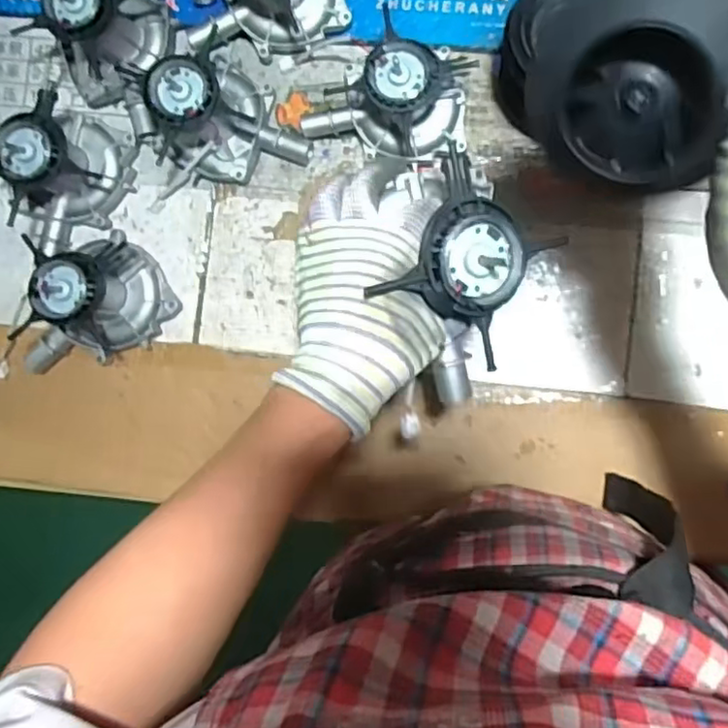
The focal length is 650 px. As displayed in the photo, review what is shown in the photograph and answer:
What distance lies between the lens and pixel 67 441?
70.8 cm

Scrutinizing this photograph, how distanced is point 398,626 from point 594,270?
456 millimetres

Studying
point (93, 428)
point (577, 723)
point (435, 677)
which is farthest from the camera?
point (93, 428)

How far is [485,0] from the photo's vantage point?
1.972ft

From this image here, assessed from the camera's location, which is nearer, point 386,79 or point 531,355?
point 386,79

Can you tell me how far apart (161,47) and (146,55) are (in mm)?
18

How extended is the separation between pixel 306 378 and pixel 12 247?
0.498m

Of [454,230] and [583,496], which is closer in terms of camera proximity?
[454,230]

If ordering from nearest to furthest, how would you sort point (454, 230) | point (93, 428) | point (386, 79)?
point (454, 230)
point (386, 79)
point (93, 428)

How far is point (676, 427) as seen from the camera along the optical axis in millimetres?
591

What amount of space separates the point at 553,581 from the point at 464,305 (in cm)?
15.3

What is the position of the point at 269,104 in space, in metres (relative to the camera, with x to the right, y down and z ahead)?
(-0.094, -0.263, 0.633)

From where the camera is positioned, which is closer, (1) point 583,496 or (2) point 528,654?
(2) point 528,654

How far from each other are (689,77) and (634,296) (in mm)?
335

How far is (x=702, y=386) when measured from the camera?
575 millimetres

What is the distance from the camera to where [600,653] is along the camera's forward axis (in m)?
0.254

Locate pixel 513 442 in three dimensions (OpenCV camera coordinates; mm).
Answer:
(143, 73, 617)

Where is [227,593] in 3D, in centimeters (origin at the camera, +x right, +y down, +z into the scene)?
(-6.8, 11.4, 34.5)

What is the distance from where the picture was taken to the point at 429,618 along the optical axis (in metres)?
0.243

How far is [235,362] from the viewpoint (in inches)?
26.02

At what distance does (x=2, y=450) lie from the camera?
71.9 centimetres

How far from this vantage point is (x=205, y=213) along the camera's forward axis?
65.6 cm

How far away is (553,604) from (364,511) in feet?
1.312
